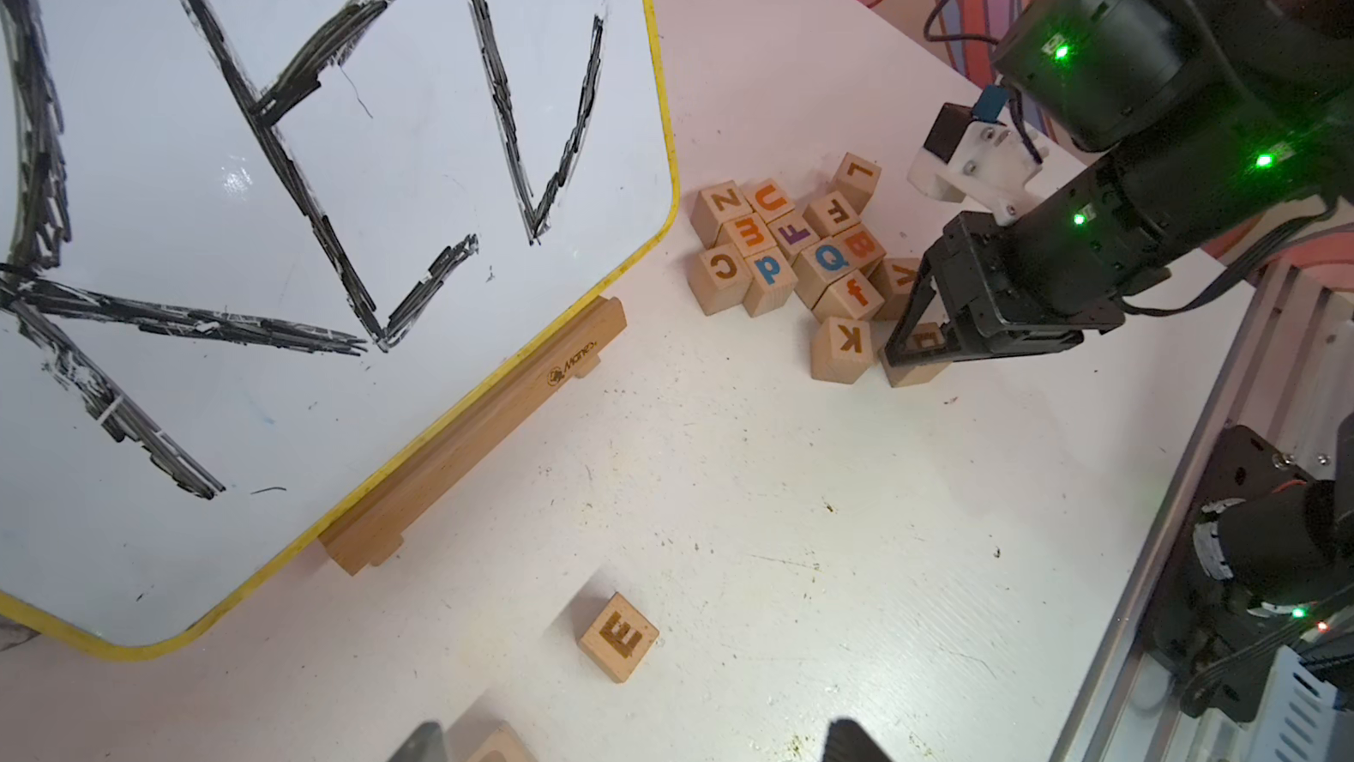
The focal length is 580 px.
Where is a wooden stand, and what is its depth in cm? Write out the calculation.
Position in the image: (362, 540)
Opposite edges: (336, 561), (623, 313)
Apparent size = √((623 − 336)² + (561 − 313)²) = 379 px
Physical size ≈ 18.8 cm
Distance = focal length × physical size / apparent size = 580 × 18.8 / 379 = 28.8 cm
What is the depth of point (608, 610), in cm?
29.4
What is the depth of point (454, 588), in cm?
31.2
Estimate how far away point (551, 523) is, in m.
0.333
